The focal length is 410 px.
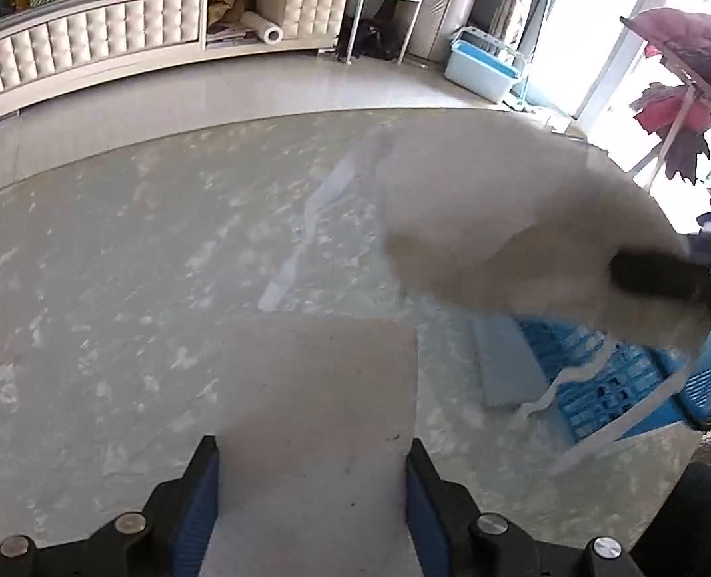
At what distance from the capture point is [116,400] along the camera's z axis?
233mm

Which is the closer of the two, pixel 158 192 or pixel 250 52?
pixel 158 192

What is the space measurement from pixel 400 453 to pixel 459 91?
1.931 metres

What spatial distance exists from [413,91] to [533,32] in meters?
0.847

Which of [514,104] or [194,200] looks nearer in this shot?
[194,200]

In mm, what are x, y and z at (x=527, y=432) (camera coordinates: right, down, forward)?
(140, 110, 291)

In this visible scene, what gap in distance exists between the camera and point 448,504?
81 millimetres

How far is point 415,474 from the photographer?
0.310 ft

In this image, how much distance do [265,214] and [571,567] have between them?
34.8 cm

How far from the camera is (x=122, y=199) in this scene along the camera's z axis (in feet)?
1.102

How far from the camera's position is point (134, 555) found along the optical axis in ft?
0.179

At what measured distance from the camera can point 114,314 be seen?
0.269m

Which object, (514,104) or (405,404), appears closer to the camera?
(405,404)

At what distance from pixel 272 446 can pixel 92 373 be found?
0.212 meters

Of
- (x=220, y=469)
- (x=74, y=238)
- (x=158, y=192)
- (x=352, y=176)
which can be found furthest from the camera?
(x=352, y=176)

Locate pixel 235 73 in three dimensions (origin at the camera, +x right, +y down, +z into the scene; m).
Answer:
(-0.418, -0.822, 1.333)

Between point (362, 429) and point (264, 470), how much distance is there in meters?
0.029

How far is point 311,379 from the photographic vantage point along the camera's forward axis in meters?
0.110

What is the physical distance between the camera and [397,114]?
1.729ft

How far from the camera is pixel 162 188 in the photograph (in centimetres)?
35.4

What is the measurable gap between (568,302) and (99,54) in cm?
153.2

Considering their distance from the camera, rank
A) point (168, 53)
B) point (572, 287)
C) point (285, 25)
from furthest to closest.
point (285, 25) → point (168, 53) → point (572, 287)

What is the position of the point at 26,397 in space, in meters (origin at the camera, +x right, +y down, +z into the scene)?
(-0.232, 0.071, 0.212)
